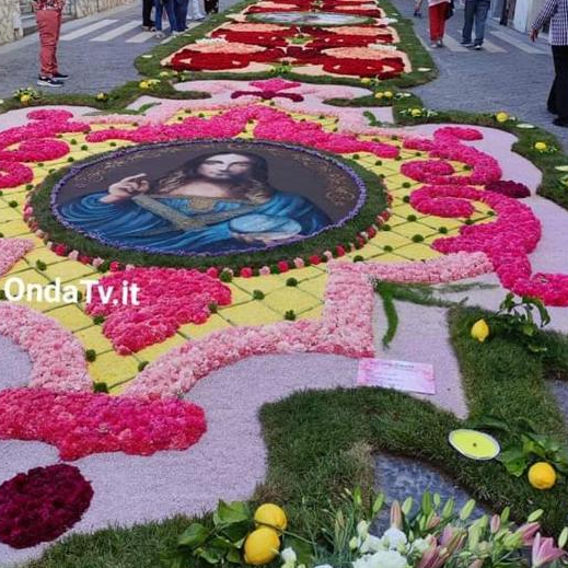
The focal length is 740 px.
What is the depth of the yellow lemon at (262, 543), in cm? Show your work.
Edges: (261, 526), (261, 565)
True span ≈ 12.7 cm
Span in pixels = 565 - 526 = 39 px
Distance from the camera = focal length * true span / span in pixels = 740 * 12.7 / 39 = 241.0 cm
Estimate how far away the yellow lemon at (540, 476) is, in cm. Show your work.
Edges: (527, 476), (557, 476)
True span ≈ 11.3 cm
Span in pixels = 557 - 527 = 30 px
Distance from the camera = focal length * true span / span in pixels = 740 * 11.3 / 30 = 278.7 cm
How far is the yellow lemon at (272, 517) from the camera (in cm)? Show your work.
Edges: (253, 517), (287, 517)
True span ≈ 11.3 cm
Span in pixels = 287 - 253 = 34 px
Distance from the camera = focal length * true span / span in pixels = 740 * 11.3 / 34 = 245.9 cm
